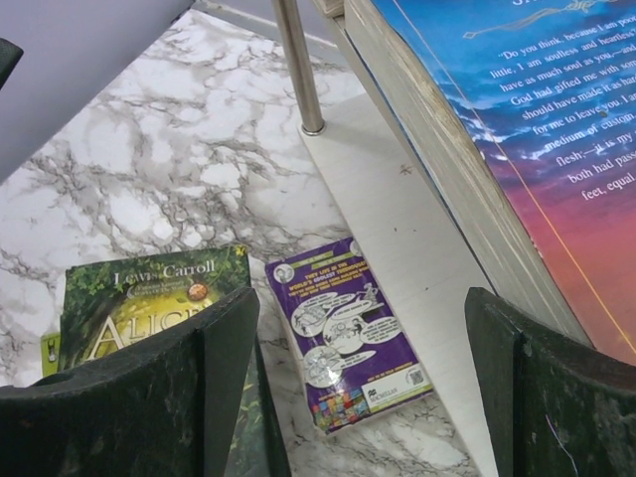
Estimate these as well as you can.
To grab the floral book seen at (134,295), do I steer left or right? left
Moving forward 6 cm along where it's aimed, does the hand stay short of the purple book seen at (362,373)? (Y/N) Y
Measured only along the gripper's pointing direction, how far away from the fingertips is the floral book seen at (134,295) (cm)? ~12.0 cm
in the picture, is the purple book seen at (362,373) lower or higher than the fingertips lower
